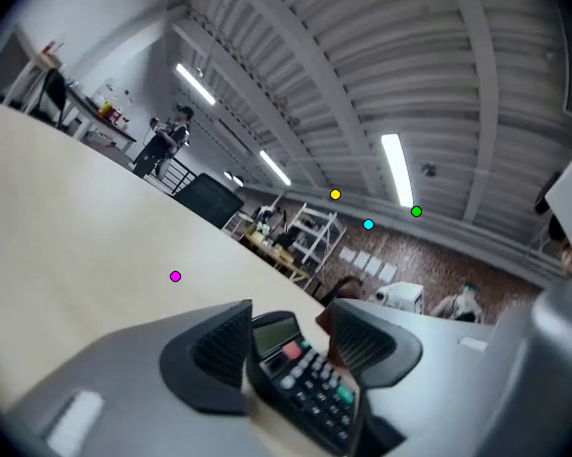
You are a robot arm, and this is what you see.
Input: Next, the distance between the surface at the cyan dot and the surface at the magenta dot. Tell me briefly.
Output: It comes to 3.66 m.
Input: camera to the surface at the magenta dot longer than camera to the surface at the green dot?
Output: no
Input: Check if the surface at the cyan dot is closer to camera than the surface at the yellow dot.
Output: yes
